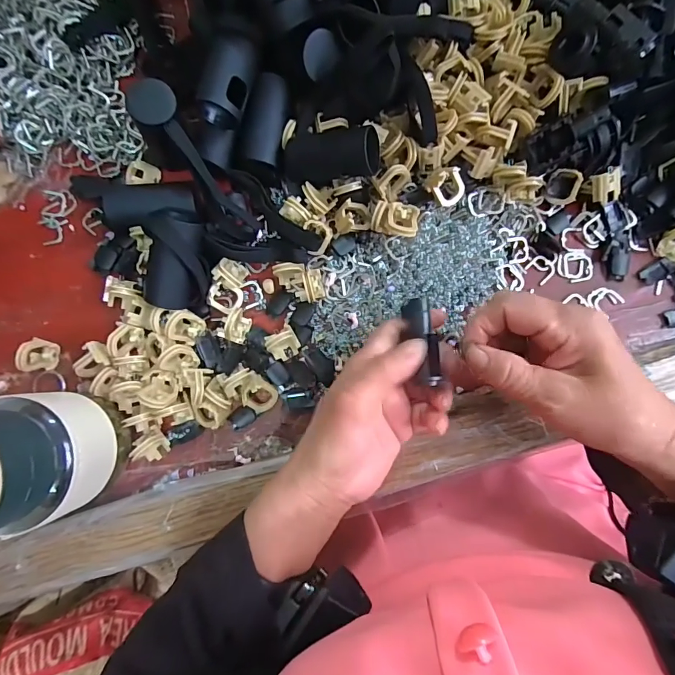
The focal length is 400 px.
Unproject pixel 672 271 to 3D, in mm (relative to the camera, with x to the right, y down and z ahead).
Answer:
(246, -48, 290)

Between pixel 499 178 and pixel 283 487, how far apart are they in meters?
0.25

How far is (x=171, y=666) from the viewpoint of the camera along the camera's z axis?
196 millimetres

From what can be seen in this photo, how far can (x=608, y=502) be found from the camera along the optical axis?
35.3cm

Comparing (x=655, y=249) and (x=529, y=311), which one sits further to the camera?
(x=655, y=249)

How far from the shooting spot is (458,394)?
287 mm

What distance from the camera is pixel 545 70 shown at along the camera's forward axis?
10.37 inches

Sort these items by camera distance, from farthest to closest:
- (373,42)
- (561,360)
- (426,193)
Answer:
(426,193) > (373,42) > (561,360)

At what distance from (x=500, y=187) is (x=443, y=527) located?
0.809 feet

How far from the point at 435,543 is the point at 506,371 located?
0.460 ft

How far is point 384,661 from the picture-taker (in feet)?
0.49

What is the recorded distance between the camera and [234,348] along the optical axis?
291 mm

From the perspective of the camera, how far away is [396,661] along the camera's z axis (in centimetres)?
15.0

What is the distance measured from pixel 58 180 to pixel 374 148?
243 millimetres

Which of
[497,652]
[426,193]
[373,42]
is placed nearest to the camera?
[497,652]

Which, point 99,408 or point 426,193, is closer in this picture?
point 99,408

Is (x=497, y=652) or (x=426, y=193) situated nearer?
(x=497, y=652)

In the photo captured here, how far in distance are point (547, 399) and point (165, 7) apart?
0.40 metres

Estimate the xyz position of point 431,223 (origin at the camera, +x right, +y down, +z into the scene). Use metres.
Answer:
(0.068, -0.082, 0.286)

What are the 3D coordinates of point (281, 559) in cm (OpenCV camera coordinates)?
(-3.0, 12.1, 21.6)

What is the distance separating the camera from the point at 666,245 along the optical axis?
289 mm

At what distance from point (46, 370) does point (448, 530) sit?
31.3 cm

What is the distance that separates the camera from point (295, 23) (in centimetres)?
23.9
